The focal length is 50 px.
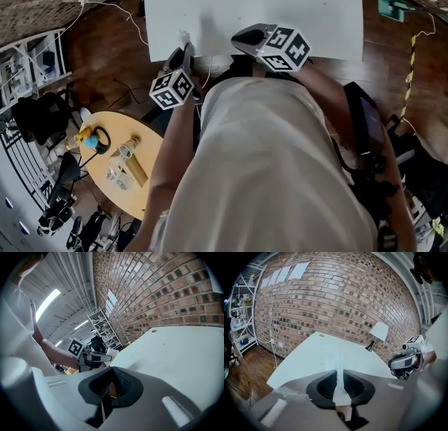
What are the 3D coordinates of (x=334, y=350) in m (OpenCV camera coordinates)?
(-0.021, 0.048, 0.376)

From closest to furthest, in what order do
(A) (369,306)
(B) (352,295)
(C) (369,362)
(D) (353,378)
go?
1. (D) (353,378)
2. (C) (369,362)
3. (B) (352,295)
4. (A) (369,306)

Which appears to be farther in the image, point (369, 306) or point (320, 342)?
point (369, 306)

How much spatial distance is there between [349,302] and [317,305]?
344mm

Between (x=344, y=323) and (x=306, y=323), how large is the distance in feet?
1.469

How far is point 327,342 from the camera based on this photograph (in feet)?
1.432

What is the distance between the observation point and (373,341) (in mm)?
579

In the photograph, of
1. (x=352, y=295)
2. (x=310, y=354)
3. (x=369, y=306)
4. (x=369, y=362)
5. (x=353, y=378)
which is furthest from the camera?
(x=369, y=306)

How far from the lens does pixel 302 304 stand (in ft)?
1.475

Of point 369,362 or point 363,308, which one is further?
point 363,308

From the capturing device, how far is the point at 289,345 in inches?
25.76

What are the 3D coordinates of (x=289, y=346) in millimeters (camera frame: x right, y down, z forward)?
(-752, 45, 661)

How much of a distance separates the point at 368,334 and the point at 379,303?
454 millimetres

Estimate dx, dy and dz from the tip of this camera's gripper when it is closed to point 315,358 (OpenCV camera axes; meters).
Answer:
(-0.119, 0.024, 0.138)

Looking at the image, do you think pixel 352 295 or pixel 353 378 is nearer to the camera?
pixel 353 378

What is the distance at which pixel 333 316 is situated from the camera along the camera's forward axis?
544 millimetres

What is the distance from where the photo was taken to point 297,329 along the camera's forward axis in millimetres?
571

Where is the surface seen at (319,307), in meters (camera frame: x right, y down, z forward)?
(-0.189, -0.383, 0.490)

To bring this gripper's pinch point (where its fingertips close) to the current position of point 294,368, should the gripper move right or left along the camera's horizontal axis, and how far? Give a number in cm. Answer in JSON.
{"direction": "left", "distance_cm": 17.4}

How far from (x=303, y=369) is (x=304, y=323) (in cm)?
56.6

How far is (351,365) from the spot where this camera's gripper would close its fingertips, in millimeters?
206

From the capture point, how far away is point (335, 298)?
460 millimetres

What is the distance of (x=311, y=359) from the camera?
233mm

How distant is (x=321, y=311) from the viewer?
51.2 cm

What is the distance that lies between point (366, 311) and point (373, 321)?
157 millimetres

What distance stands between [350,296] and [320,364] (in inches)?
26.81

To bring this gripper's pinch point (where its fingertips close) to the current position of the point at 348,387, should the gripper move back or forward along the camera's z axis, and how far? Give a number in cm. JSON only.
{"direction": "back", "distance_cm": 2.9}
